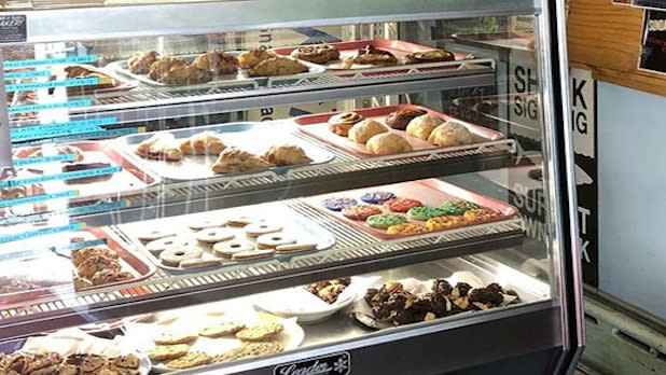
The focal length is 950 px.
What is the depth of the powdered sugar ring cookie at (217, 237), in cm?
228.3
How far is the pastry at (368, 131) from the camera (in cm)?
244.5
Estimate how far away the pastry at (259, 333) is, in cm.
225.8
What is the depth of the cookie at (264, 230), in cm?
235.5
